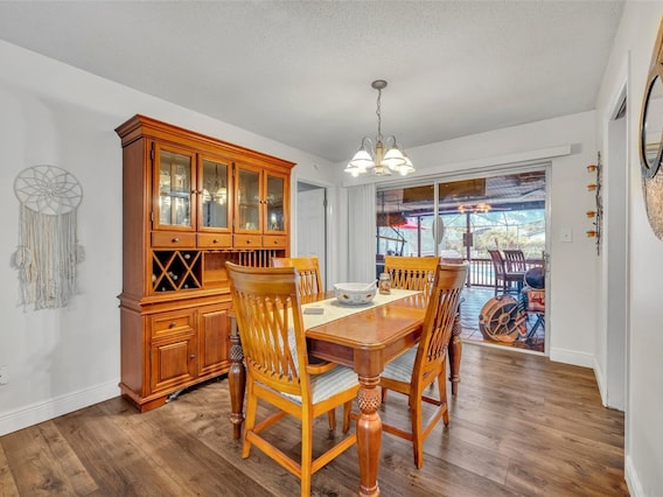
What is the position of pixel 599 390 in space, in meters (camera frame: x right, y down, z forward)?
(2.07, 1.09, 2.42)

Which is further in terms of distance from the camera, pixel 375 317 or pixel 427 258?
pixel 427 258

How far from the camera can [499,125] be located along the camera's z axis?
3.28 metres

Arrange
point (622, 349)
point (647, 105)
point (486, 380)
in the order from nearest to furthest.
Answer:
point (647, 105)
point (622, 349)
point (486, 380)

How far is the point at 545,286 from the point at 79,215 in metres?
4.14

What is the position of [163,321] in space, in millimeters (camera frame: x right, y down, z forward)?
(-1213, 529, 2347)

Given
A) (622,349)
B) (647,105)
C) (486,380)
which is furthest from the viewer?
(486,380)

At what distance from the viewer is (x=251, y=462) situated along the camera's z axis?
66.6 inches

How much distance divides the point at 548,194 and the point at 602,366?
167cm

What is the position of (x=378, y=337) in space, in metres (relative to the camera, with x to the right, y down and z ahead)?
(0.20, 0.38, 1.36)

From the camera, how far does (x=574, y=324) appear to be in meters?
3.00

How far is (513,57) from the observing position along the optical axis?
2.10 m

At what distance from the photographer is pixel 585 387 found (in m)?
2.49

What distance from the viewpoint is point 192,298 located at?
250 cm

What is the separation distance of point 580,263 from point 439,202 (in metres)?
1.57

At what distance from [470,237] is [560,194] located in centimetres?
96

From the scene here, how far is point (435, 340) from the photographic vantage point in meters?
1.69

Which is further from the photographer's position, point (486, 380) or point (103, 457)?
point (486, 380)

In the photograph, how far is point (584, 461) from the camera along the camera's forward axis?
1646mm

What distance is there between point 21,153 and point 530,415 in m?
3.71

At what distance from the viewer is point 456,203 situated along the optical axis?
3.79 meters

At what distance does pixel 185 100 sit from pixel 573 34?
9.34 ft
